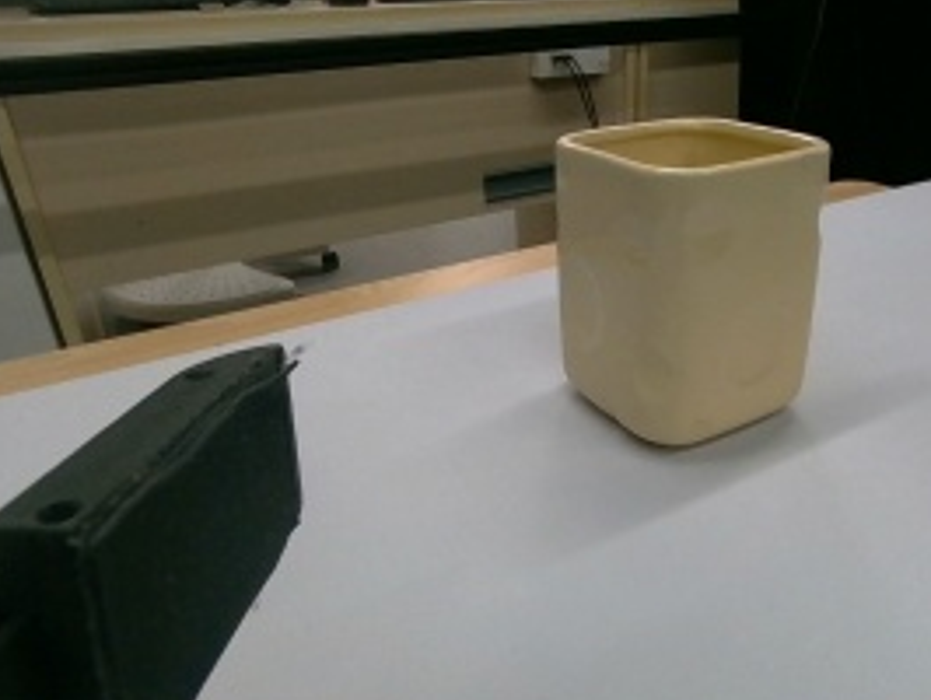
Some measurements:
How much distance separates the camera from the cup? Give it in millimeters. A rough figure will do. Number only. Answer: 255
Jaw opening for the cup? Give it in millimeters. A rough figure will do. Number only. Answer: 99
